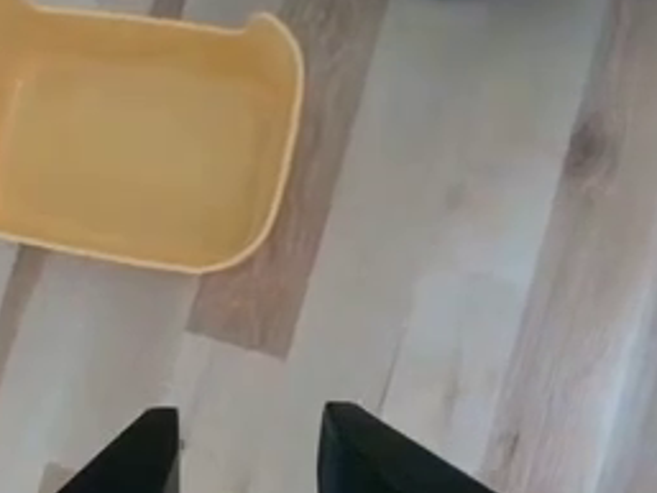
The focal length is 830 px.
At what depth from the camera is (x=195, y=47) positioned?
1.196 ft

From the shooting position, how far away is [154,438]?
0.287 ft

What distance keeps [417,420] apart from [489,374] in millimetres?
35

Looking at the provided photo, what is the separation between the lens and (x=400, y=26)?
38.4cm

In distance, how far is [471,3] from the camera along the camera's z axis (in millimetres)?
384

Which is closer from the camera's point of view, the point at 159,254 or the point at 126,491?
the point at 126,491

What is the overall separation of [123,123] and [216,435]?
0.489ft

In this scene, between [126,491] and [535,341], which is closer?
[126,491]

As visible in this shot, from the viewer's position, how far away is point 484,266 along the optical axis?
0.364 m

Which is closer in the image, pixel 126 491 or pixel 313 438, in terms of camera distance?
pixel 126 491

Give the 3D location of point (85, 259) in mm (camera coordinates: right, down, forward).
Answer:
(-113, 6, 373)

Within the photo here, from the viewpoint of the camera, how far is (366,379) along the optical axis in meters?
0.359

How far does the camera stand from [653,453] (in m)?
0.349

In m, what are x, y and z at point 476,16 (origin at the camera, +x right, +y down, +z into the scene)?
(0.062, -0.099, 0.383)

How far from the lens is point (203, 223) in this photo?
1.210 feet

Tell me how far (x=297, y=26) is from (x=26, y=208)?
15.0 cm

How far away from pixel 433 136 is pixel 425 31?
0.156 ft

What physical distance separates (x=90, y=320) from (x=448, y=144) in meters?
0.176

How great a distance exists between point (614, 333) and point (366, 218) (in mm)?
110

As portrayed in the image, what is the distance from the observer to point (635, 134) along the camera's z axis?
0.371 metres

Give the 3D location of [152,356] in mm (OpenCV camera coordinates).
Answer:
(-79, 49, 364)
